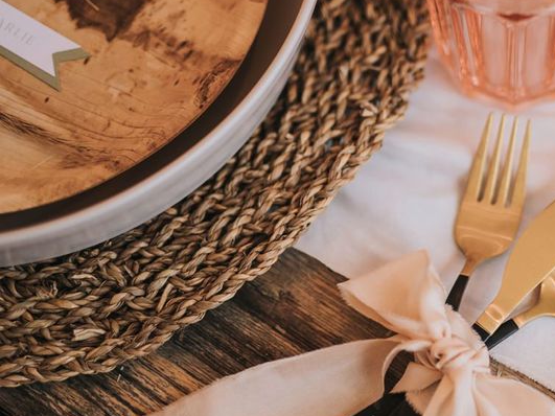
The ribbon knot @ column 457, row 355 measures 0.03 metres across.
